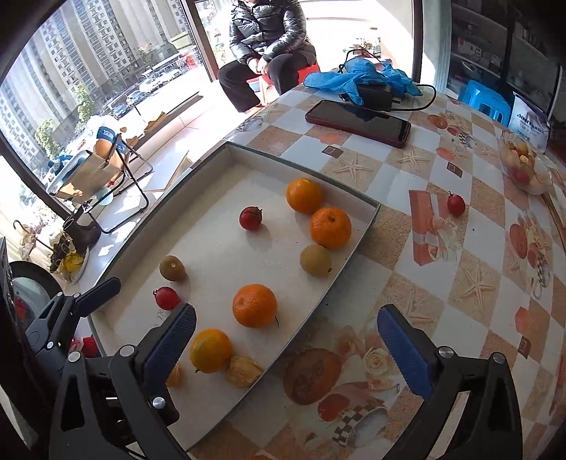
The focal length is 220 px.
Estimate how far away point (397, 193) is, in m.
0.216
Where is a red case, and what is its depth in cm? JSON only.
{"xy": [393, 142], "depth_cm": 24.8}
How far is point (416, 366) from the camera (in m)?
0.064
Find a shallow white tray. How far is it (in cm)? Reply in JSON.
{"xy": [193, 224], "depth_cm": 23.8}
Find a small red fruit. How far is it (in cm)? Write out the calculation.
Position in the image: (250, 218)
Edge pixels: (250, 206), (250, 230)
Apparent size = 230 - 206 = 24 px
True size ≈ 2.4 cm
Depth = focal length × true size / apparent size = 220 × 2.4 / 24 = 22.0 cm
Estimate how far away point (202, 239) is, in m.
0.225
